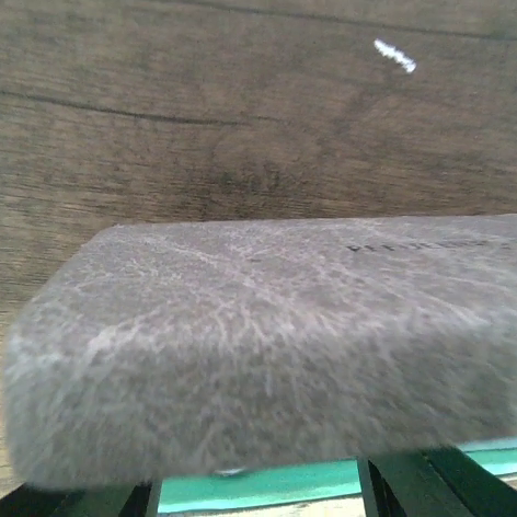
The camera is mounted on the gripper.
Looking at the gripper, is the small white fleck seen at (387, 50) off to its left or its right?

right

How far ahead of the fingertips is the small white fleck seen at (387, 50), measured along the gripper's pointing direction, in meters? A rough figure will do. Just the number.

0.07

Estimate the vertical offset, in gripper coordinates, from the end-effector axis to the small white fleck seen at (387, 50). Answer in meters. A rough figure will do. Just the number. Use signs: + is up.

0.07

